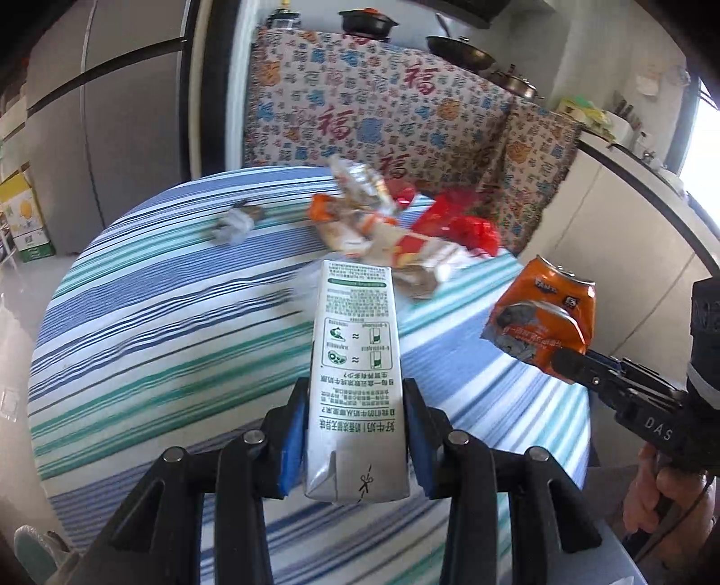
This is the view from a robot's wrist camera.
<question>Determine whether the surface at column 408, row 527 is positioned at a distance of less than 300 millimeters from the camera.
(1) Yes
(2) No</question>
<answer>(1) Yes</answer>
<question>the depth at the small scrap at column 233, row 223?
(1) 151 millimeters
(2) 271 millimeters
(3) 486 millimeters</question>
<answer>(2) 271 millimeters</answer>
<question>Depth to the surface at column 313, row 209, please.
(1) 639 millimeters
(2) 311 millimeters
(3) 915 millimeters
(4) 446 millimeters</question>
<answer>(2) 311 millimeters</answer>
